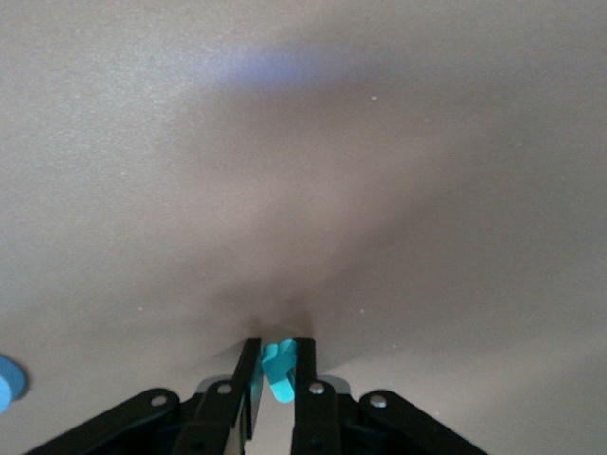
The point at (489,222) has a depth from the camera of 14 cm.
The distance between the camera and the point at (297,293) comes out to 15 cm.
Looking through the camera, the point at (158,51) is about 12 cm away.
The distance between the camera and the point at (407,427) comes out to 10 cm.
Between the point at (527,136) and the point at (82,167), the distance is 16 cm.
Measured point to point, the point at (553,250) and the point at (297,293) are 11 cm apart.
